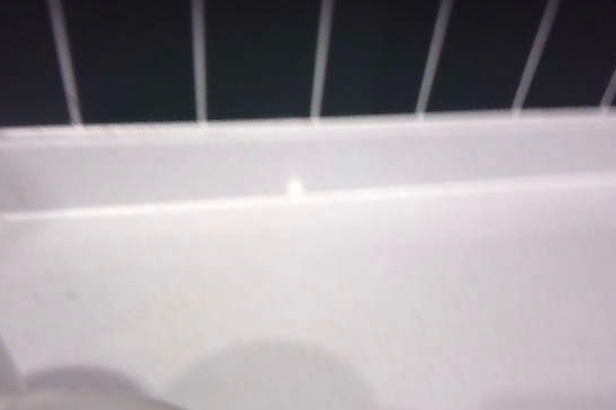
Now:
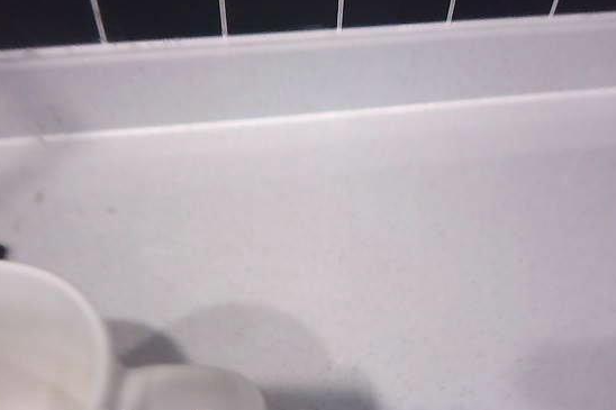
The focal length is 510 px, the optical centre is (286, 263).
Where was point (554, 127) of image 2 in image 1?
[524, 216]
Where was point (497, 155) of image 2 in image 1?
[471, 244]
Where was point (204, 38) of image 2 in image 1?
[179, 124]
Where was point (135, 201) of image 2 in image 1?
[100, 288]
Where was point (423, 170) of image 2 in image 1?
[399, 258]
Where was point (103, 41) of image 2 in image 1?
[75, 123]
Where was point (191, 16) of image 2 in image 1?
[167, 102]
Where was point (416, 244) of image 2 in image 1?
[397, 338]
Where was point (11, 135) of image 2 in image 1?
out of view
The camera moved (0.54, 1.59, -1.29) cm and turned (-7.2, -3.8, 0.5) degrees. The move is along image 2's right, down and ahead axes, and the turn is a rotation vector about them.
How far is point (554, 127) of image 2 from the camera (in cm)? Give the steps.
In image 1: (524, 216)
Lens distortion: small
With the camera's turn undone = (524, 216) rotated by (7.2, 3.8, -0.5) degrees = (571, 145)
Disparity in y = 145 - 127 = 18 px
Pixels from centre = 145 - 263 = -118 px
Depth = (focal length * move down - pixels from centre * move ahead) / disparity = (510 * 1.59 - (-118) * (-1.29)) / 18 = (810.9 - 152.22) / 18 = 658.68 / 18 = 36.6 cm
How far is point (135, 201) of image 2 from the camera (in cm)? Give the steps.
In image 1: (100, 288)
Lens distortion: small
With the camera's turn undone = (100, 288) rotated by (7.2, 3.8, -0.5) degrees = (137, 225)
Disparity in y = 225 - 201 = 24 px
Pixels from centre = 225 - 263 = -38 px
Depth = (focal length * move down - pixels from centre * move ahead) / disparity = (510 * 1.59 - (-38) * (-1.29)) / 24 = (810.9 - 49.02) / 24 = 761.88 / 24 = 31.7 cm
